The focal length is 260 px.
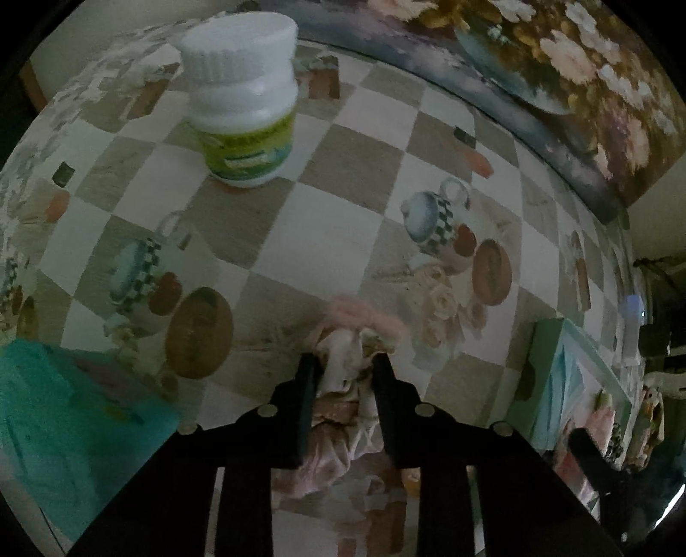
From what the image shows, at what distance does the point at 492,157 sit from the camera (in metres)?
0.205

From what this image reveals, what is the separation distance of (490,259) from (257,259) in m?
0.167

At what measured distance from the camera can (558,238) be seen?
0.672ft

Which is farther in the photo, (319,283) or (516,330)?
(516,330)

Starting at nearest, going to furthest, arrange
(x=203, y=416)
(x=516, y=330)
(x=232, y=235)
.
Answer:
(x=203, y=416) < (x=232, y=235) < (x=516, y=330)

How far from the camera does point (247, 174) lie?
0.440 feet

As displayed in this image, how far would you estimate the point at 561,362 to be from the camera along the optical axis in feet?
0.474

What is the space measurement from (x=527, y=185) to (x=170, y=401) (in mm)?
355

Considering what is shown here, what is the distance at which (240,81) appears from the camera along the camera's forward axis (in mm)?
74

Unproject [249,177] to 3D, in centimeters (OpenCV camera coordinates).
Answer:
(-5.5, -6.9, 13.8)

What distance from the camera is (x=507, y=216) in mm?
191

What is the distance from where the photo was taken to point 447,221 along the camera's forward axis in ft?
0.579

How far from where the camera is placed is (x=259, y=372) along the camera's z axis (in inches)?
5.32

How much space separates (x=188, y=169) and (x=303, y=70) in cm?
15.4

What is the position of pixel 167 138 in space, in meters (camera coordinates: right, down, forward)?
(-0.139, -0.125, 0.148)

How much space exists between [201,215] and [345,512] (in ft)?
0.692
